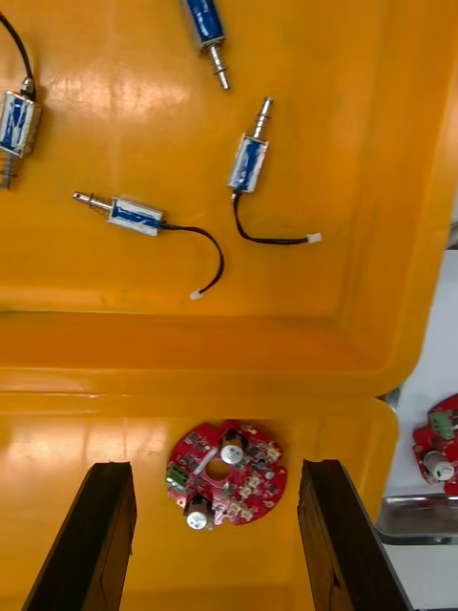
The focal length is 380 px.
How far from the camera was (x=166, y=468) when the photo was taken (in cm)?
29.2

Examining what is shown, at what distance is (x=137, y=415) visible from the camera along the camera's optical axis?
0.659ft

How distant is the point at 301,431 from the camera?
29.0cm

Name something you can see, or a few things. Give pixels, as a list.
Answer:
- yellow bin [94,421]

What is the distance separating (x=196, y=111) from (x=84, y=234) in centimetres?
10.0

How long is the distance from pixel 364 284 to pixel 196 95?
14.9cm

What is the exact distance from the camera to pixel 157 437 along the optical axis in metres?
0.282

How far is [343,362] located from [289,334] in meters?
0.043

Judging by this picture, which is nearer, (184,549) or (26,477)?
(26,477)

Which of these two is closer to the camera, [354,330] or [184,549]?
[354,330]

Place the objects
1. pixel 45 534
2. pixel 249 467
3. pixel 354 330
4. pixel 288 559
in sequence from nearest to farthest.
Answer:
pixel 354 330 → pixel 249 467 → pixel 45 534 → pixel 288 559

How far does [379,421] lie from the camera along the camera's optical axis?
212 mm

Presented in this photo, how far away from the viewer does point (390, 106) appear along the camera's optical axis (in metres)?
0.203

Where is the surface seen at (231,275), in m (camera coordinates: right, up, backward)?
(0.008, 0.014, -0.247)

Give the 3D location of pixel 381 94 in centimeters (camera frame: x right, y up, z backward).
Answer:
(9.2, 11.5, -21.1)

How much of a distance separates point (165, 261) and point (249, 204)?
0.064 meters

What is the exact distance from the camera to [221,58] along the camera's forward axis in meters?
0.202

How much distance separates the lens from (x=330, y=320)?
0.261 meters
